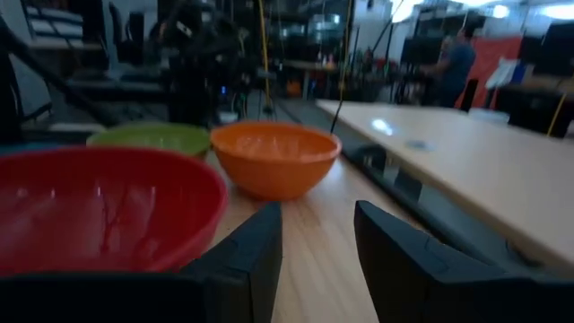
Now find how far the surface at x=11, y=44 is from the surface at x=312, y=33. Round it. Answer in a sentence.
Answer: The actual distance between the surface at x=312, y=33 and the surface at x=11, y=44 is close to 5.0 m.
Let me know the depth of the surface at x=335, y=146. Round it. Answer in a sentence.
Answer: The camera is separated from the surface at x=335, y=146 by 0.5 m.
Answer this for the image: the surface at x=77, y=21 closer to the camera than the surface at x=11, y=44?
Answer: no
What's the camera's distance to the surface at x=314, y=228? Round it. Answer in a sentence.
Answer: Relative to the camera, the surface at x=314, y=228 sits at a depth of 0.4 m.
